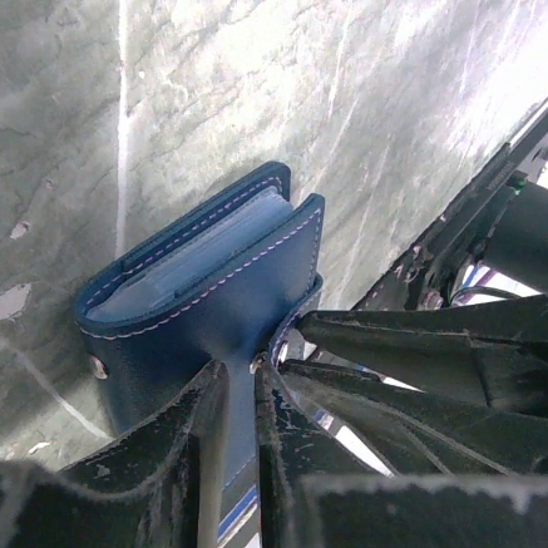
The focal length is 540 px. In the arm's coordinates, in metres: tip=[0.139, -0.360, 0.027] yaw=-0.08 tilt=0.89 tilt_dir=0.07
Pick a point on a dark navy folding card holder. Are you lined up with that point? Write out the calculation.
Dark navy folding card holder: pixel (228, 316)
Where the gripper would land, going straight down: (181, 328)
Error right in the image ≈ 0.000 m
Error up in the image ≈ 0.017 m
Image right, in the arm's axes = (cos(yaw), sin(yaw)) = (cos(-0.08), sin(-0.08)) = (0.997, -0.080)
Image up, in the arm's axes = (-sin(yaw), cos(yaw)) = (0.080, 0.997)
Move = error right × image right + error up × image up = 0.000 × (0.997, -0.080) + 0.017 × (0.080, 0.997) = (0.001, 0.017) m
Goal = tip + move = (0.139, -0.360) + (0.001, 0.017) = (0.140, -0.343) m
Length of the move = √(0.001² + 0.017²) = 0.017 m
Lined up (within 0.02 m)? 0.017 < 0.02, so yes
